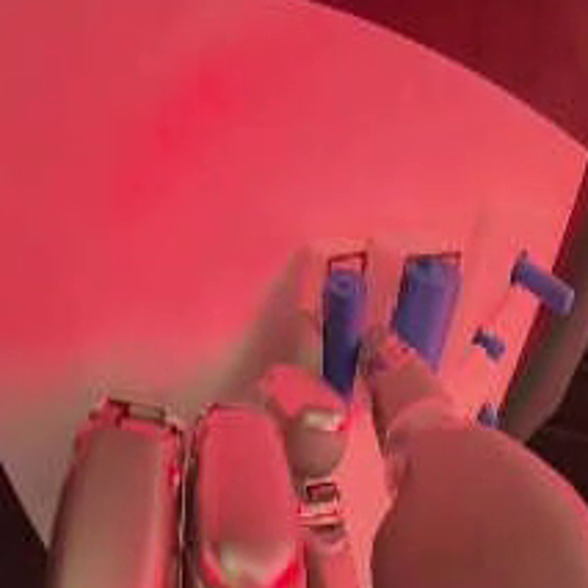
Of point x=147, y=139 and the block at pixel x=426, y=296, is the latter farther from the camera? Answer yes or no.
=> Yes
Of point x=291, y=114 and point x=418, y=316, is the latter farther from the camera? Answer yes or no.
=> Yes
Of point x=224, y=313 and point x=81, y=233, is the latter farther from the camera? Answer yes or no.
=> No
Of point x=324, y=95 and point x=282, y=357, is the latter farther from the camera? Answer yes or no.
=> Yes
